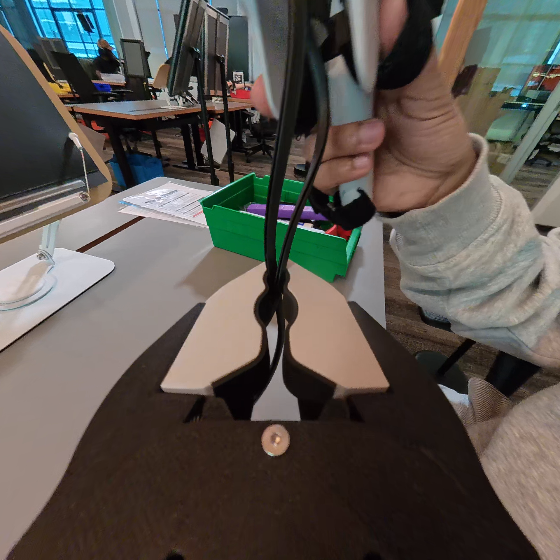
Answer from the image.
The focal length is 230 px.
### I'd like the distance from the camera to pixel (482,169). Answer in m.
0.162

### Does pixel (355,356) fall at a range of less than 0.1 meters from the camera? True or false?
true

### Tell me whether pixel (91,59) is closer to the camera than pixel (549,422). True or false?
false

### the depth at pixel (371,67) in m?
0.097

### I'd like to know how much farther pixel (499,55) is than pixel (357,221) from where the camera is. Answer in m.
3.506

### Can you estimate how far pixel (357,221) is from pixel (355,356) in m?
0.118

